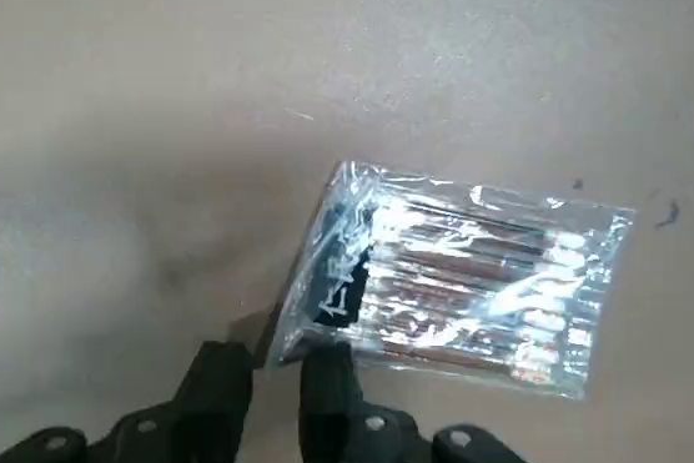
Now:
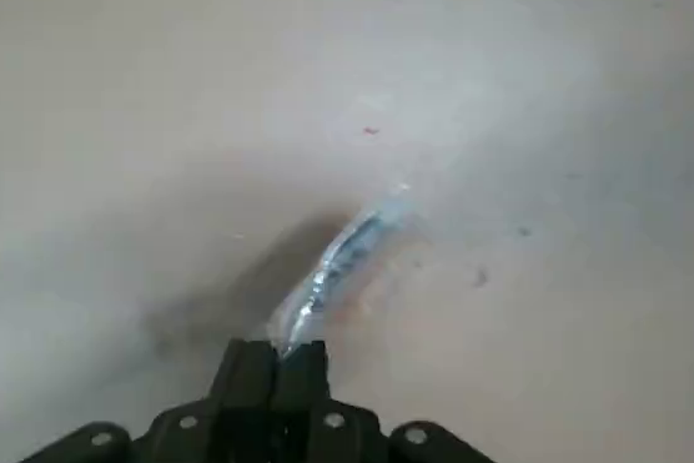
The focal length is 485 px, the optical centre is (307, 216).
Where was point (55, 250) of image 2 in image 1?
[10, 107]
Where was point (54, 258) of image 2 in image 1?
[8, 121]
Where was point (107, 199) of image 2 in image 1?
[102, 28]
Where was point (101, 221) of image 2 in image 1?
[90, 65]
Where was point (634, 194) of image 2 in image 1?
out of view
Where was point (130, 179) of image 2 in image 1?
out of view
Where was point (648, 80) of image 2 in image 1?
out of view
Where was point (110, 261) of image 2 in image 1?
[100, 133]
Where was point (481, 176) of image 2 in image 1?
out of view
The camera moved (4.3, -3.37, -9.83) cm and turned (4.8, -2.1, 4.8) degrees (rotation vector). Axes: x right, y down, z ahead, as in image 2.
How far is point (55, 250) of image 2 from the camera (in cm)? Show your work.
Same point in image 1: (10, 107)
Lens distortion: small
With the camera's turn undone = (10, 107) rotated by (-4.8, 2.1, -4.8) degrees = (31, 174)
Parallax in y = 174 - 250 = -76 px
Pixels from centre = 174 - 216 = -42 px
Depth = (focal length * move down - pixels from centre * move ahead) / parallax = (485 * (-3.37) - (-42) * (-9.83)) / (-76) = (-1634.45 - 412.86) / (-76) = -2047.31 / (-76) = 26.9 cm
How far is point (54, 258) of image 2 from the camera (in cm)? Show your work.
Same point in image 1: (8, 121)
Lens distortion: small
With the camera's turn undone = (8, 121) rotated by (-4.8, 2.1, -4.8) degrees = (30, 188)
Parallax in y = 188 - 258 = -70 px
Pixels from centre = 188 - 216 = -28 px
Depth = (focal length * move down - pixels from centre * move ahead) / parallax = (485 * (-3.37) - (-28) * (-9.83)) / (-70) = (-1634.45 - 275.24) / (-70) = -1909.69 / (-70) = 27.3 cm
